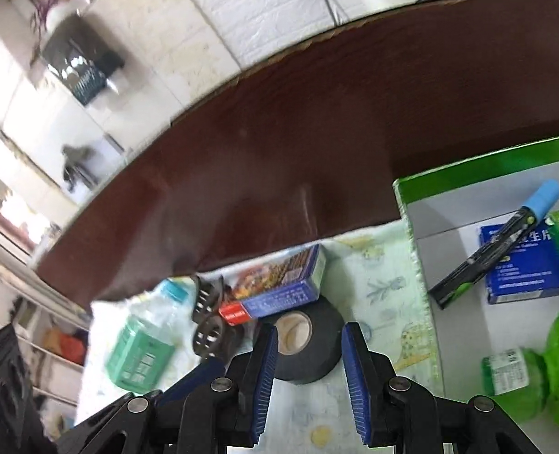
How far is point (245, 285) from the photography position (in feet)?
0.807

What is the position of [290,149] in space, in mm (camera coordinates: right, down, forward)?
(7, -51, 181)

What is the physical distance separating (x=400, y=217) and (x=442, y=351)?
4.32 inches

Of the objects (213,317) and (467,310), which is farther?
(213,317)

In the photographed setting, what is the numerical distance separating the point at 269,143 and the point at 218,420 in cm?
15.7

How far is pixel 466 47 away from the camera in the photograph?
0.355 ft

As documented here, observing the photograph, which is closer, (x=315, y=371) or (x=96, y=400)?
(x=315, y=371)

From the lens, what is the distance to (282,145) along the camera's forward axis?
179 millimetres

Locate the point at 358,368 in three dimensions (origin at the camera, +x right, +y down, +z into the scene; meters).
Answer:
(0.025, 0.046, 0.081)

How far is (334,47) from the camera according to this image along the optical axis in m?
0.127

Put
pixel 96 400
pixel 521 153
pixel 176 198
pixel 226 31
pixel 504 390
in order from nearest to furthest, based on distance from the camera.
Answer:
pixel 504 390
pixel 521 153
pixel 176 198
pixel 96 400
pixel 226 31

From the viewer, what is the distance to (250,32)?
0.543 m

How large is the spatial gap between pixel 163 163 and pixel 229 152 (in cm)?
5.4

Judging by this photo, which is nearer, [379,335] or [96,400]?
[379,335]

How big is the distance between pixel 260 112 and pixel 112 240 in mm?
221

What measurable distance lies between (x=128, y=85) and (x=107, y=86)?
6.0 centimetres

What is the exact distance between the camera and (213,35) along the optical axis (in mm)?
547

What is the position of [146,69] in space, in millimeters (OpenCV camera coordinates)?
(-352, -416, 597)

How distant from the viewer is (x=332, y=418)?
16.4 cm

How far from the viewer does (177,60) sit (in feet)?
1.930

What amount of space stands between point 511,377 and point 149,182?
27.2 centimetres

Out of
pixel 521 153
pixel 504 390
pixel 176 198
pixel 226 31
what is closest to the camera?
pixel 504 390

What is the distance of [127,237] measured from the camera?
26.9 centimetres
